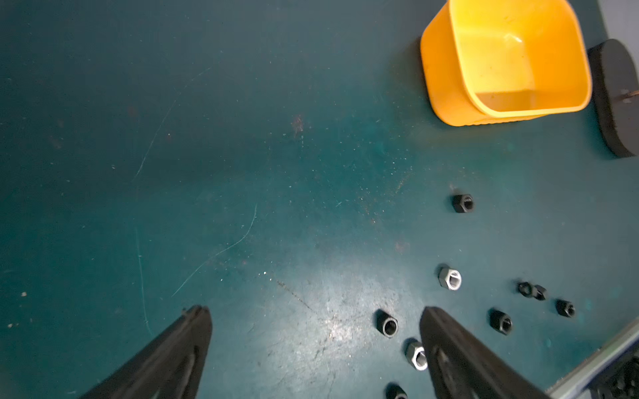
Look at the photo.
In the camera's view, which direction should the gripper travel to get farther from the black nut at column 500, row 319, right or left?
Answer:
left
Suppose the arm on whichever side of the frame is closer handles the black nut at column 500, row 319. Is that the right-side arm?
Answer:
yes
